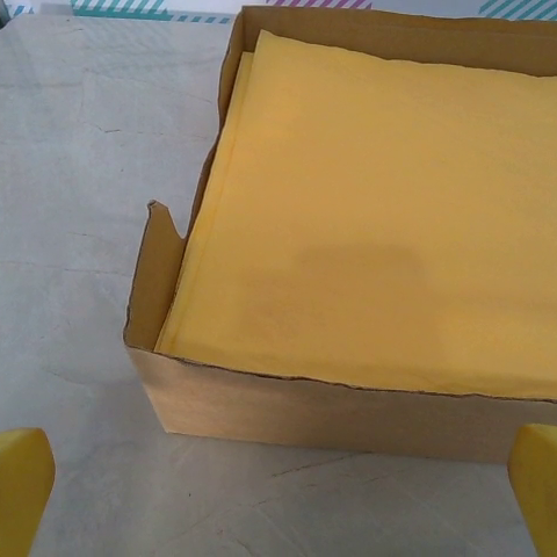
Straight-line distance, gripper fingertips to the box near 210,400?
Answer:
37 millimetres.
